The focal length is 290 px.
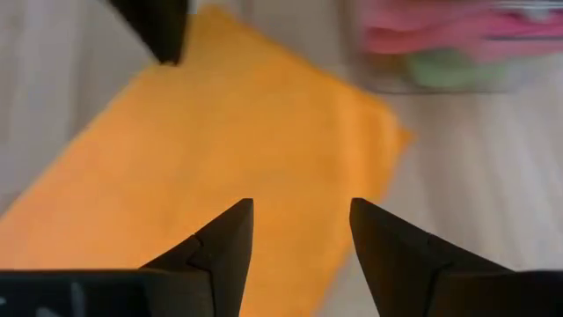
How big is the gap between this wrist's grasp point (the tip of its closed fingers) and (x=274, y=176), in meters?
0.096

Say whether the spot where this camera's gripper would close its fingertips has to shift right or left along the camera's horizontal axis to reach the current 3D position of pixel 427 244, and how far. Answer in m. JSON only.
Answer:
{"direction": "right", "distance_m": 0.025}

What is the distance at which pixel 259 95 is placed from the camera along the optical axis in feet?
0.725

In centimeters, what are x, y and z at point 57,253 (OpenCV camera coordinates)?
(-14.6, 6.1, 18.5)

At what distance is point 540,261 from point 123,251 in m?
0.282

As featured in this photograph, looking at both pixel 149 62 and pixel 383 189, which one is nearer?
pixel 383 189

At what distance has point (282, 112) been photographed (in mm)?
218

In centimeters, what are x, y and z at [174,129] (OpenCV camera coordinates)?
(-7.8, -2.2, 21.1)

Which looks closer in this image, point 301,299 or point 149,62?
point 301,299

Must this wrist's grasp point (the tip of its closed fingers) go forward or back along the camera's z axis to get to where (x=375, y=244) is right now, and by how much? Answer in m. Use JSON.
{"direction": "back", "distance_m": 0.024}

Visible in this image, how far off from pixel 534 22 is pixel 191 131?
21.7 centimetres

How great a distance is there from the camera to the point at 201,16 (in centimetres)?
24.0

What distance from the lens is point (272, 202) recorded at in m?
0.198

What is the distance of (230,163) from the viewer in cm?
20.5

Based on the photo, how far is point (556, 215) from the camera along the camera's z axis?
0.201m

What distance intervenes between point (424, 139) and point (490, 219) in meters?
0.072

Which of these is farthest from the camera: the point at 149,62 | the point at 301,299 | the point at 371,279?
the point at 149,62

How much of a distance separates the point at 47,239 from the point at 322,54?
0.789ft

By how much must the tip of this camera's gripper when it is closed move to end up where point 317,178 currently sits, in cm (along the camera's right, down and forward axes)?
(1.6, -0.5, 9.5)

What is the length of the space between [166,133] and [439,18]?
0.195 meters

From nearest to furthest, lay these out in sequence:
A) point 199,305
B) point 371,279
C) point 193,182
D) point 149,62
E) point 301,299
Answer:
1. point 199,305
2. point 371,279
3. point 301,299
4. point 193,182
5. point 149,62

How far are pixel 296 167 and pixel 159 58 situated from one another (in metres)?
0.124

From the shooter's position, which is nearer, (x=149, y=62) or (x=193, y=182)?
(x=193, y=182)

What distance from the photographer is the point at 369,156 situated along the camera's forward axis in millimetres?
210

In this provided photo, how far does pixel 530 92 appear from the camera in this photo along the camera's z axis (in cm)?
22.8

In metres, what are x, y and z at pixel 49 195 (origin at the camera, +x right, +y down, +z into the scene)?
(-0.160, 0.024, 0.195)

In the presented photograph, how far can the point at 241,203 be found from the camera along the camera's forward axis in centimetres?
9.8
